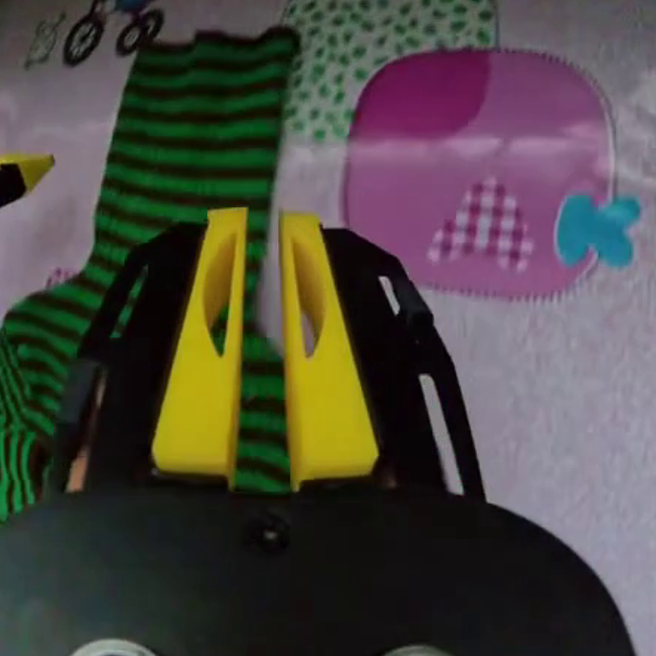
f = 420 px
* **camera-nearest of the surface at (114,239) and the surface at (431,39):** The surface at (431,39).
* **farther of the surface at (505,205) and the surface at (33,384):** The surface at (33,384).
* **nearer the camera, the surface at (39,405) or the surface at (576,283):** The surface at (576,283).
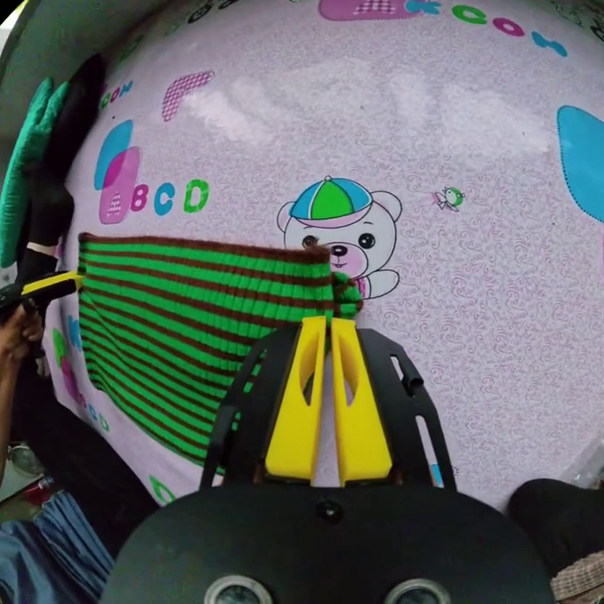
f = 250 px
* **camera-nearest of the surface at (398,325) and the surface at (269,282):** The surface at (398,325).
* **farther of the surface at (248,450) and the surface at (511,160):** The surface at (511,160).
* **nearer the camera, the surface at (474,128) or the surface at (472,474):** The surface at (474,128).
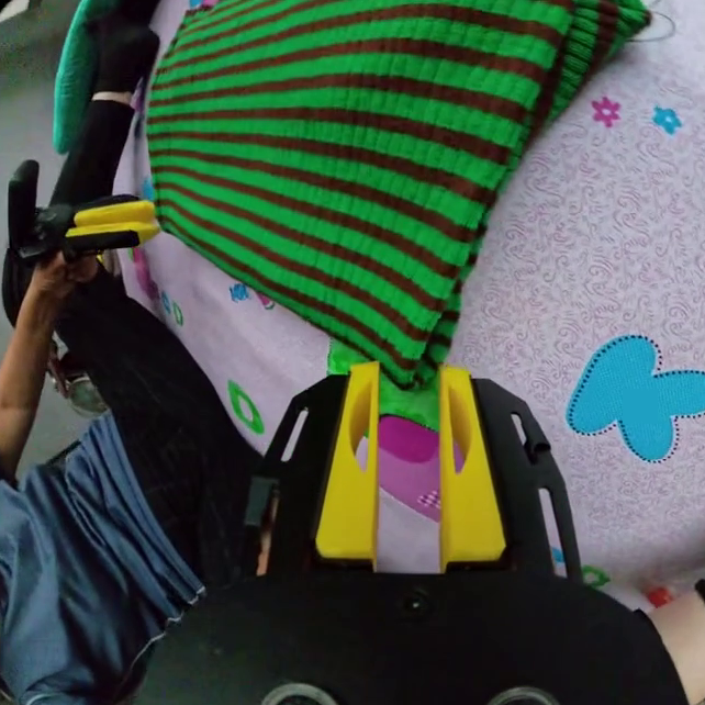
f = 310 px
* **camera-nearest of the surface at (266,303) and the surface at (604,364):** The surface at (604,364).
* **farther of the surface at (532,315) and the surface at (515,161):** The surface at (532,315).
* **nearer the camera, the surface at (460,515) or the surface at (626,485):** The surface at (460,515).
